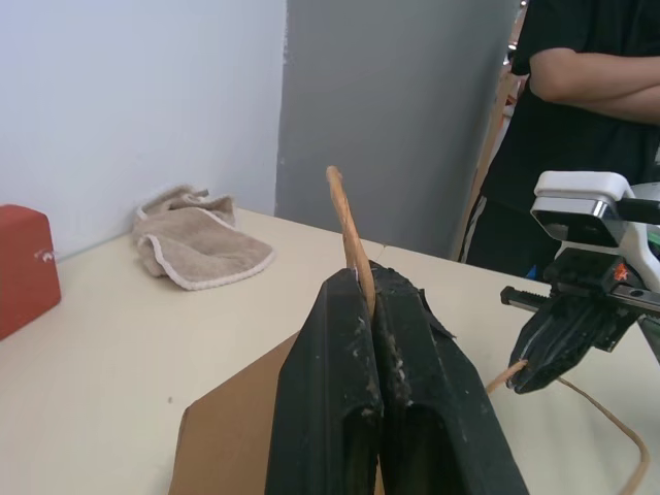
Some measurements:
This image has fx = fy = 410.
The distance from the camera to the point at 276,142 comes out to 113.3 cm.
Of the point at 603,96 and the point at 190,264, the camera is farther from the point at 603,96.
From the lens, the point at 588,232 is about 24.1 cm away.
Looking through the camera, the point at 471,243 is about 100.9 cm away.
